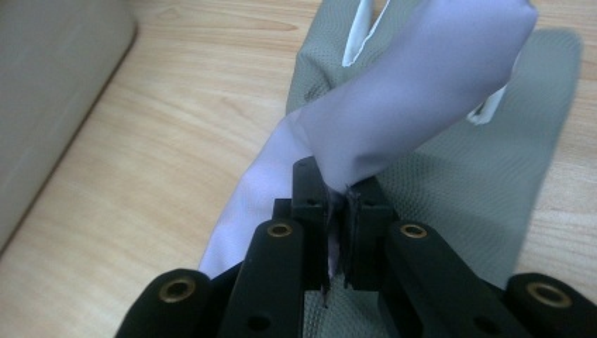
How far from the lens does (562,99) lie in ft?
0.408

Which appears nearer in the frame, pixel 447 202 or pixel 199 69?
pixel 447 202

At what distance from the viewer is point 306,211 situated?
0.234ft

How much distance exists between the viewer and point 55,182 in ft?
0.617

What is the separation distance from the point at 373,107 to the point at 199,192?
0.394ft

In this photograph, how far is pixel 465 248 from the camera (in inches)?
3.47

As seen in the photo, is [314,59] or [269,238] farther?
[314,59]

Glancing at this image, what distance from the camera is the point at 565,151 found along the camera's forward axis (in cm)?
12.6

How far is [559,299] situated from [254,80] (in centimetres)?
16.4

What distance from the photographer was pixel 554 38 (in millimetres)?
132

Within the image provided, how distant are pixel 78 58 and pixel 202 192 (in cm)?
11.6

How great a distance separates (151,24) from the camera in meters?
0.221

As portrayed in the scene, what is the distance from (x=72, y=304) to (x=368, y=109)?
0.178 meters

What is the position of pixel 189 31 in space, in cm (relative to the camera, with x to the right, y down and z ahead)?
(-7.4, -9.4, 20.9)

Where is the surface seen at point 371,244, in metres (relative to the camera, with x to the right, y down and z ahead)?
(0.017, 0.018, 0.073)

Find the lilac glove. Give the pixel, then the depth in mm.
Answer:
(414, 106), 62 mm

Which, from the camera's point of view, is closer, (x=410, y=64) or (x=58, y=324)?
(x=410, y=64)

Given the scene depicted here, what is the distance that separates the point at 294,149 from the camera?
0.111 meters
